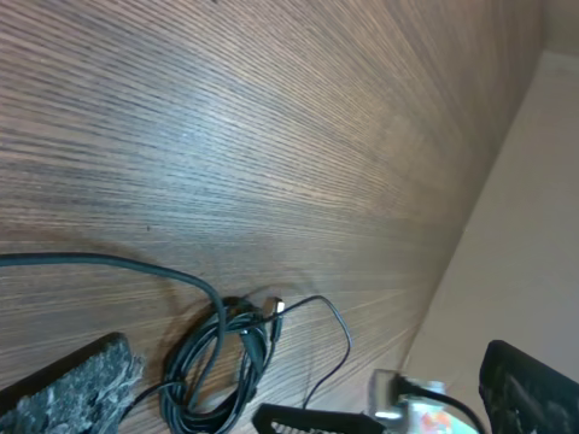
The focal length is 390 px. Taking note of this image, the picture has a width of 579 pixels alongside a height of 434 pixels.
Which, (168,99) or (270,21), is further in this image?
(270,21)

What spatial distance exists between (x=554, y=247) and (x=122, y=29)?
0.823 m

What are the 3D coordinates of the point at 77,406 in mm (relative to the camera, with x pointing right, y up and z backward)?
(-40, -36, -76)

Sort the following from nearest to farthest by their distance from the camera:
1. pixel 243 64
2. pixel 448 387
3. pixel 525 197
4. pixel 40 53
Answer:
pixel 40 53, pixel 243 64, pixel 525 197, pixel 448 387

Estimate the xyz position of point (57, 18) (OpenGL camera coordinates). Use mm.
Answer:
(-77, 66, -133)

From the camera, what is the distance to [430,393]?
11.61 inches

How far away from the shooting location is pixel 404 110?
1.189 feet

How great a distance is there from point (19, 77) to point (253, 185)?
0.429ft

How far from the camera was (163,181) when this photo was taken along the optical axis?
7.50 inches

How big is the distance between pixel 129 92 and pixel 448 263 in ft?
2.569

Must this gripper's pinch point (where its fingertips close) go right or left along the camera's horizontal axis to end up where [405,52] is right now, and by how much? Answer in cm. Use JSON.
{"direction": "right", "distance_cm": 9.3}

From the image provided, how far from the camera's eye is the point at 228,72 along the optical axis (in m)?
0.194

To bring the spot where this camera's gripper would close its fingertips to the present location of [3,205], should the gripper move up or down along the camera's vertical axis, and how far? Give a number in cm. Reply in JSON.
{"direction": "up", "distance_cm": 3.8}

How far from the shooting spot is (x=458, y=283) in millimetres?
818

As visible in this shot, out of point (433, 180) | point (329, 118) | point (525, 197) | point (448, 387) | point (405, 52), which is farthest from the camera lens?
point (448, 387)

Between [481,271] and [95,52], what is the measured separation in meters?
0.821

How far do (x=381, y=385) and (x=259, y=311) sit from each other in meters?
0.116

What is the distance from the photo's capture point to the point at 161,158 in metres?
0.185

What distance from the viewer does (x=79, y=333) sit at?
18.8cm

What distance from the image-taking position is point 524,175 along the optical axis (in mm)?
768

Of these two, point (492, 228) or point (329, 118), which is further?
point (492, 228)

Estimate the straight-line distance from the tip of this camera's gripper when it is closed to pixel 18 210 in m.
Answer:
0.121

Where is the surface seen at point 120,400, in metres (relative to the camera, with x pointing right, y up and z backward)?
(-0.039, -0.042, -0.092)

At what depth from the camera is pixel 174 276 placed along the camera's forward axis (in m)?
0.220

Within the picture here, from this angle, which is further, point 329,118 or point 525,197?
point 525,197

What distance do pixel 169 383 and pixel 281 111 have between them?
0.599 feet

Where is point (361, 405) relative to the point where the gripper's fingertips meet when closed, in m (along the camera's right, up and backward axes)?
(0.128, -0.312, -0.612)
